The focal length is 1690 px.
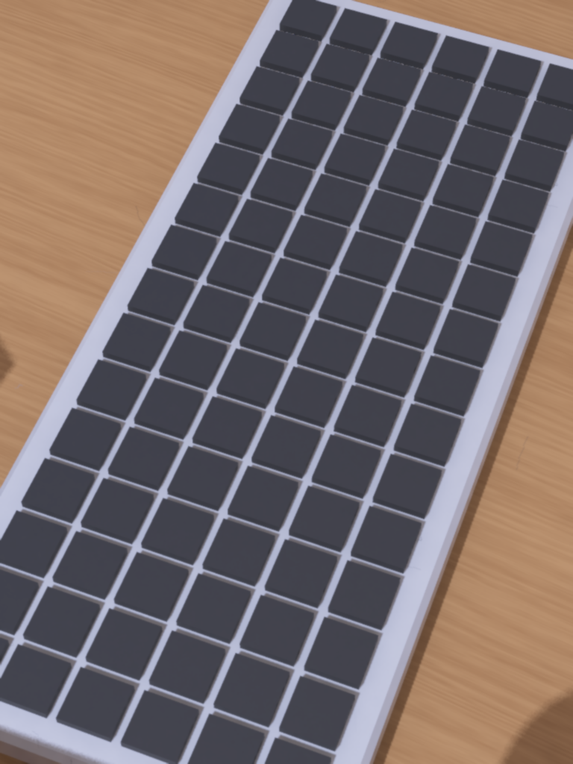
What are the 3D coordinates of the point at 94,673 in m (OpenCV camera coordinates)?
(-0.052, 0.079, 0.461)

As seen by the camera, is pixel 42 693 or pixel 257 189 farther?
pixel 257 189

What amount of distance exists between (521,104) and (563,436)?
0.12 metres

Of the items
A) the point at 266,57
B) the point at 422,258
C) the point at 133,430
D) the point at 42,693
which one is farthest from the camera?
the point at 266,57

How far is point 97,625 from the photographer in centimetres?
47.2

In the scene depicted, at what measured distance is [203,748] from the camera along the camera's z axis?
1.472ft

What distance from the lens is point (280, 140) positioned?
56.9 cm

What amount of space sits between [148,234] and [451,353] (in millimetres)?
108

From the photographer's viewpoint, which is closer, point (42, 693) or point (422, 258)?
point (42, 693)

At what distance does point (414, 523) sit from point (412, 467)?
0.02m

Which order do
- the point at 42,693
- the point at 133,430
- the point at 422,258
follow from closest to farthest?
the point at 42,693
the point at 133,430
the point at 422,258

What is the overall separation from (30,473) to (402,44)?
209 millimetres

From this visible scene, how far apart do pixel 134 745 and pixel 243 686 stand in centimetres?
3.3

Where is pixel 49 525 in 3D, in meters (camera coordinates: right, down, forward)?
(-0.068, 0.041, 0.486)

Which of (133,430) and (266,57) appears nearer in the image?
(133,430)

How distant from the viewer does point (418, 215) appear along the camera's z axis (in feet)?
1.82

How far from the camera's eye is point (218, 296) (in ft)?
1.75

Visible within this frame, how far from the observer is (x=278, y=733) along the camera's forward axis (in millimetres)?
454

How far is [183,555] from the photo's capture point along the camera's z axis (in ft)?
1.58

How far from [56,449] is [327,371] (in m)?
0.09

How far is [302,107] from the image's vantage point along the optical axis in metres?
0.58

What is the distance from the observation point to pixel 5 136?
23.32 inches

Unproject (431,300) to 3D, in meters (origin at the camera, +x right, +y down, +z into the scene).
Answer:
(0.046, -0.026, 0.535)
